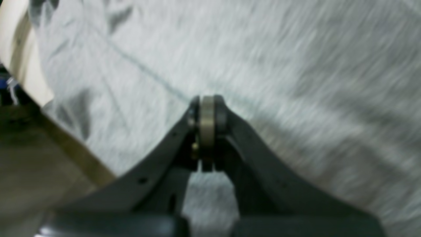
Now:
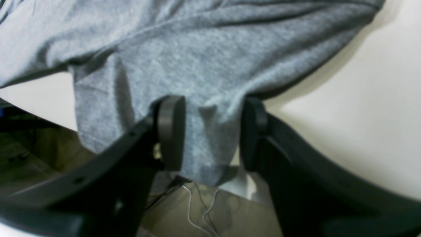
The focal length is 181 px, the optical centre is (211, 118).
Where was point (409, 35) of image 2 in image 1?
out of view
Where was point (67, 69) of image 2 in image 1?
hidden
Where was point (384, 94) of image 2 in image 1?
out of view
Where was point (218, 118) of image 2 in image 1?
out of view
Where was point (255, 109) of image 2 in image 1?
on the gripper
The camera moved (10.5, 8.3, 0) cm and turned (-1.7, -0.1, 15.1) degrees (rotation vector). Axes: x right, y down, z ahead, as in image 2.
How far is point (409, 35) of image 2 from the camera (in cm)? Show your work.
Match in image 1: out of view, so can't triangulate
Depth by eye ≈ 8.9 cm
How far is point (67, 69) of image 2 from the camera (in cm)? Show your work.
Match in image 1: hidden, so can't triangulate
Depth by eye ≈ 21.4 cm
